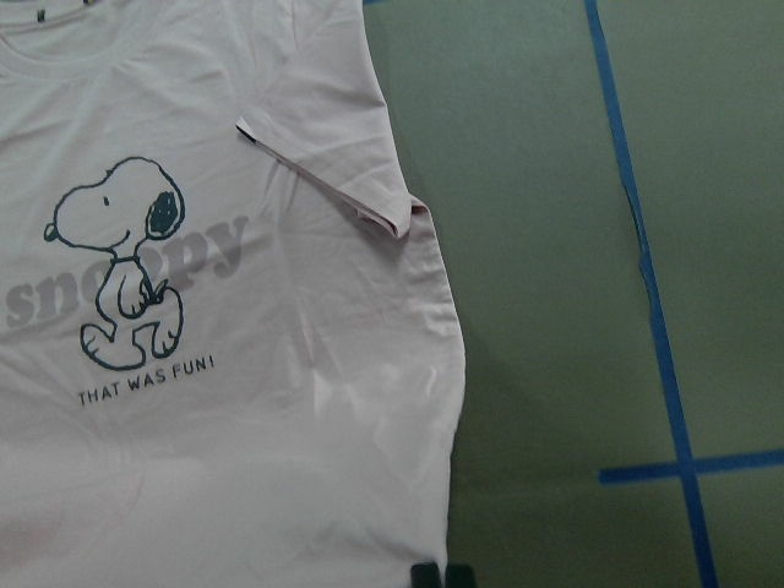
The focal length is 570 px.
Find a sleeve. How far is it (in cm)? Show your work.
Location: (320, 116)
Endpoints: (256, 142), (386, 108)
Apparent size = sqrt((386 - 256)**2 + (142 - 108)**2) = 134 px
Real size ~ 10.4 cm
Depth = focal length * real size / apparent size = 570 * 10.4 / 134 = 44.2 cm
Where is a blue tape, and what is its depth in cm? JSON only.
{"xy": [687, 472], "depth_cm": 36.5}
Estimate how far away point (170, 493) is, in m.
0.372
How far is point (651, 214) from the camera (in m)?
0.406
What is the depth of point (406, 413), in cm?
35.9
